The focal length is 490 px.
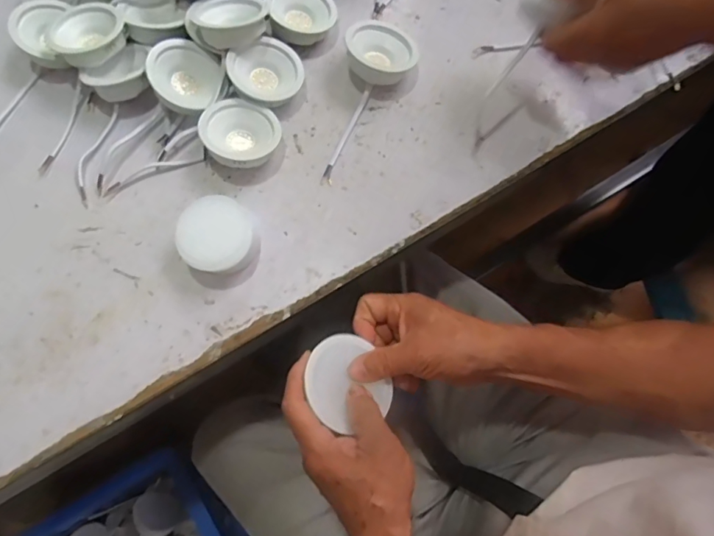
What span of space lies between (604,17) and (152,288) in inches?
16.83

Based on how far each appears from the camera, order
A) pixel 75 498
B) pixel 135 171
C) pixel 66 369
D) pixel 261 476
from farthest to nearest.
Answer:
1. pixel 75 498
2. pixel 261 476
3. pixel 135 171
4. pixel 66 369

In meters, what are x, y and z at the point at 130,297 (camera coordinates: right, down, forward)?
(-0.198, 0.026, 0.430)

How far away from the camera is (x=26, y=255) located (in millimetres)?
443

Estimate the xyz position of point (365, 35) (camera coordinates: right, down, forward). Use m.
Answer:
(0.008, -0.224, 0.473)

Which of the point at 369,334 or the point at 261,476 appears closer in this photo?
the point at 369,334

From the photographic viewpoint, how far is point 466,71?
1.620 feet

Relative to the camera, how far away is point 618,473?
351 millimetres

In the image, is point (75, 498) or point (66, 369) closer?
point (66, 369)

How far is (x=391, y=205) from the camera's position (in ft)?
1.474

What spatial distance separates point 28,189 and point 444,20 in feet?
1.453

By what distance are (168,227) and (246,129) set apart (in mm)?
115

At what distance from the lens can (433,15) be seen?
1.687 ft

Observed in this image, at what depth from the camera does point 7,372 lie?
411 mm

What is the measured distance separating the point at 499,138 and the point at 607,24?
12.4 centimetres

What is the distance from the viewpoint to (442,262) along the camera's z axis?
1.979ft

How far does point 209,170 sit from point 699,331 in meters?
0.429

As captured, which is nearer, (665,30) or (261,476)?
(665,30)

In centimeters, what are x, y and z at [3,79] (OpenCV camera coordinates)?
(-35.8, -19.0, 49.6)

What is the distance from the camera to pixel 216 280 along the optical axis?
43.3cm

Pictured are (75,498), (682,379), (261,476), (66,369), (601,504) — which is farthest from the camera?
(75,498)

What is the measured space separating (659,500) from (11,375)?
48.2cm

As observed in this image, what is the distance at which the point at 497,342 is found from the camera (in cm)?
36.4
